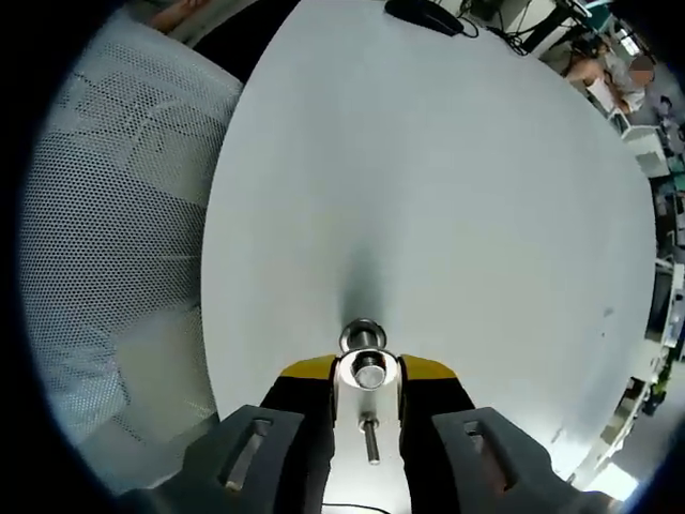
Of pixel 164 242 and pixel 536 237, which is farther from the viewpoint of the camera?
pixel 536 237

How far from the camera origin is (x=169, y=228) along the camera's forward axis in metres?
0.164

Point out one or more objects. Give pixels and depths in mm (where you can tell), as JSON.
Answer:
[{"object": "white tabletop", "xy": [450, 193], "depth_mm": 183}, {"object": "washer", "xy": [369, 372]}, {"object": "threaded stud", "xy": [369, 439], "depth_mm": 151}]

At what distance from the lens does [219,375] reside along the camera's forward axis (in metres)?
0.177

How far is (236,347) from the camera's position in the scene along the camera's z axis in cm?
17.7

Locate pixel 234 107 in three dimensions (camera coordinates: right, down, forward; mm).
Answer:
(-137, -166, 183)

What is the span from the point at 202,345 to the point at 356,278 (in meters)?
0.199

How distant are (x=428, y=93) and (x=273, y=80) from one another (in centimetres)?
16.2

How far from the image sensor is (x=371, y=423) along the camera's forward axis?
17.5cm

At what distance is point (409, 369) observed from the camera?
0.296ft

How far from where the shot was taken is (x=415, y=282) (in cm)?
18.4

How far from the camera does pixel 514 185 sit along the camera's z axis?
18.7 centimetres

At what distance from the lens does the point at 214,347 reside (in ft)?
0.578

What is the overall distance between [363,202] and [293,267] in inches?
3.01

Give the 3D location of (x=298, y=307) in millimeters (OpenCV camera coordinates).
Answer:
(-50, 42, 180)

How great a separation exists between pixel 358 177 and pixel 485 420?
18.0 centimetres

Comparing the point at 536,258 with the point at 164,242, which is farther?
the point at 536,258
